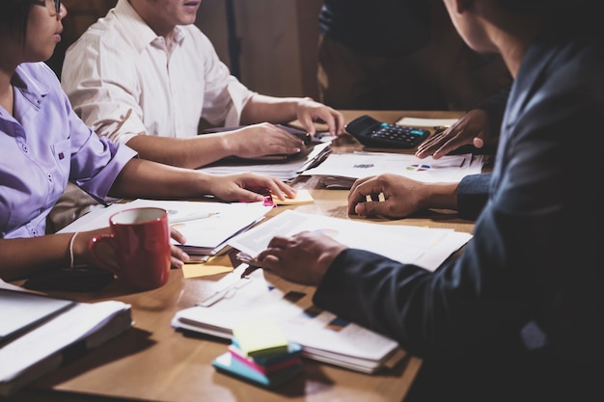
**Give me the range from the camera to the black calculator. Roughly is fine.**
1917 mm

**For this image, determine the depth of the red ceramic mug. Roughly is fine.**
1206 mm

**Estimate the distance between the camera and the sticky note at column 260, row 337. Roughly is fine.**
1065 mm

